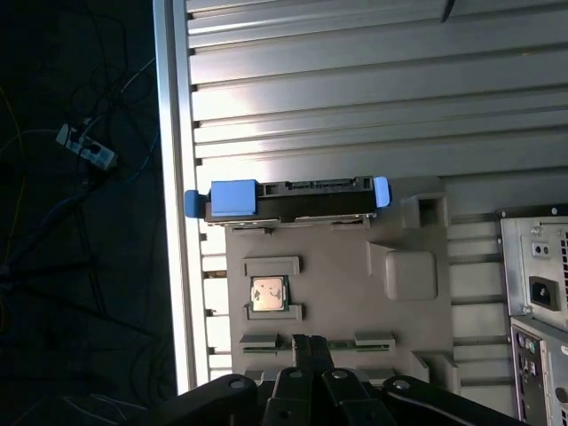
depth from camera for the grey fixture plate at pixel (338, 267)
The camera is separated from the grey fixture plate at pixel (338, 267) by 34.7 cm.
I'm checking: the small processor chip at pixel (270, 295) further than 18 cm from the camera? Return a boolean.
true
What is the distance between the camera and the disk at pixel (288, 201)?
The camera sees the disk at pixel (288, 201) at a depth of 20.5 cm.
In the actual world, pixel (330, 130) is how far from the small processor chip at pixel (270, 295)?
The direct distance between pixel (330, 130) and the small processor chip at pixel (270, 295) works out to 17.5 cm.
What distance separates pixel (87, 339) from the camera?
Looking through the camera, pixel (87, 339) is about 124.3 cm away.
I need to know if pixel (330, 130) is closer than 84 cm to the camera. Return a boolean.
true
